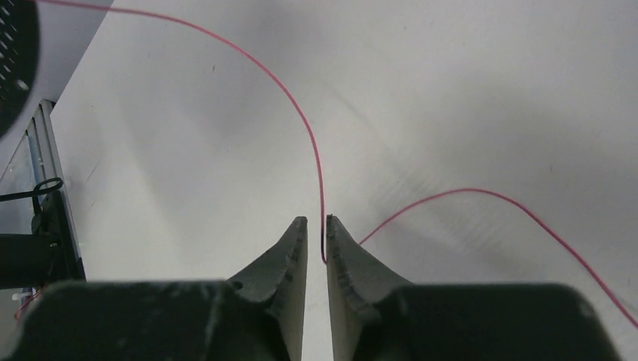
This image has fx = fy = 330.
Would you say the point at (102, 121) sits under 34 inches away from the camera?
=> Yes
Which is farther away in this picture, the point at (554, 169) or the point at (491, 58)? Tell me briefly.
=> The point at (491, 58) sits farther back.
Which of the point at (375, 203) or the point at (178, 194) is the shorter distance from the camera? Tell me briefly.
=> the point at (375, 203)
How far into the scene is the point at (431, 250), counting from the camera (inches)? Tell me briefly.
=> Estimated at 6.6 inches.
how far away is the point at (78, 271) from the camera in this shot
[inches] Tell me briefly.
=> Roughly 14.5 inches.
